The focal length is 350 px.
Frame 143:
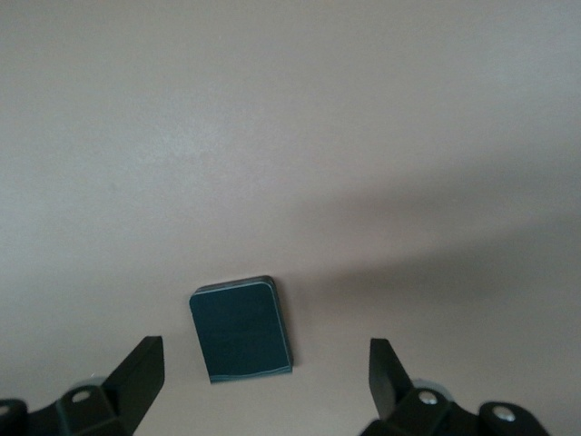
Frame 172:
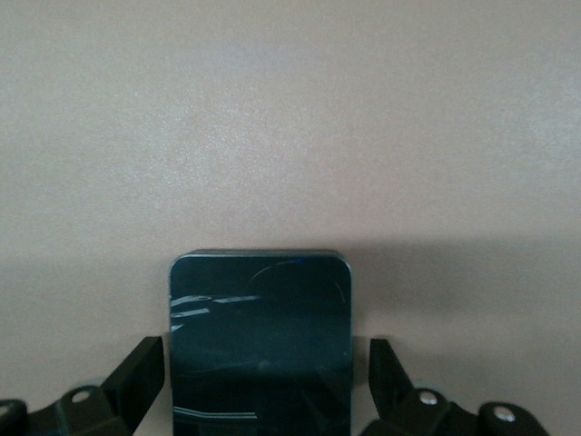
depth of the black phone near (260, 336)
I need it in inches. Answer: Roughly 5.5 inches
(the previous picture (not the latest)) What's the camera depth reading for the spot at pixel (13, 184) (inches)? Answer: Roughly 11.8 inches
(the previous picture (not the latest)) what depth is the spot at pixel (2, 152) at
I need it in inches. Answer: Roughly 11.7 inches
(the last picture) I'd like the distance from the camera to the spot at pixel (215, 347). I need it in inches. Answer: Roughly 5.5 inches
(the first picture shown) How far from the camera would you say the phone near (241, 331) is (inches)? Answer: Roughly 11.4 inches
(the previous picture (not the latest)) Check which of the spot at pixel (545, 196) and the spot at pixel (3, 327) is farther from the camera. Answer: The spot at pixel (3, 327)
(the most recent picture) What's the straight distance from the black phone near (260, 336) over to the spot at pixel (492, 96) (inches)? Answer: Roughly 5.5 inches
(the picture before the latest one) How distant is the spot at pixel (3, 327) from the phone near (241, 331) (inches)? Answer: Roughly 9.0 inches
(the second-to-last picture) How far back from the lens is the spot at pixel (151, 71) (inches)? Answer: Roughly 10.9 inches
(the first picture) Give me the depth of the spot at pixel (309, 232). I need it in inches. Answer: Roughly 11.2 inches
